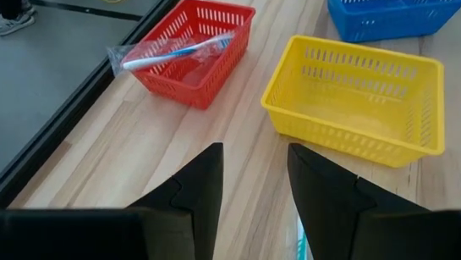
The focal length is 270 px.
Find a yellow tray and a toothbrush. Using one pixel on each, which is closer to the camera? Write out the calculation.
Yellow tray: pixel (353, 98), depth: about 31.7 cm
Toothbrush: pixel (219, 40), depth: about 36.4 cm
Depths: 31.7 < 36.4
Closer: yellow tray
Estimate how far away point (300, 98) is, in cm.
32.5
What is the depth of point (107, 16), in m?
2.08
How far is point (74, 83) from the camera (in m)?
1.66
